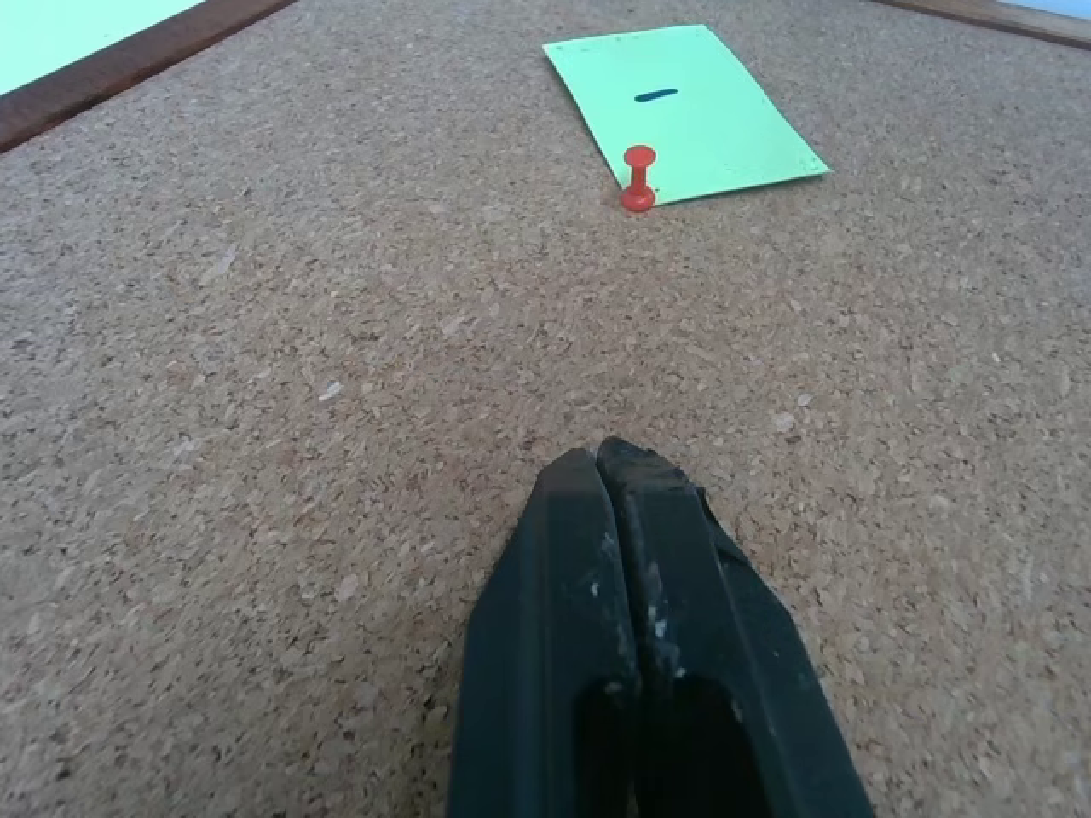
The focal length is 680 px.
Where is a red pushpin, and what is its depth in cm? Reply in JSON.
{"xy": [638, 196], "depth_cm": 14.6}
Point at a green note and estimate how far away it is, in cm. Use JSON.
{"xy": [669, 89], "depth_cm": 17.9}
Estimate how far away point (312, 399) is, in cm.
11.2
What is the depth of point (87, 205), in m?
0.14
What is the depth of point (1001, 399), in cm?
11.9
